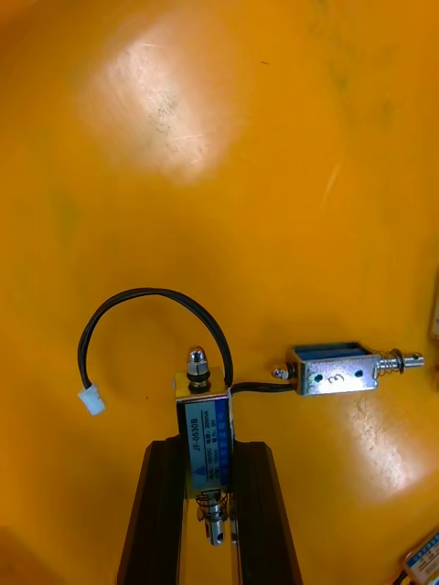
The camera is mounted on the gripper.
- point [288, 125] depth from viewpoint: 4.7 inches.
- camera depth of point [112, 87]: 4.4 inches.
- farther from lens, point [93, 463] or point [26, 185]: Point [93, 463].
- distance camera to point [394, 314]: 5.5 inches.
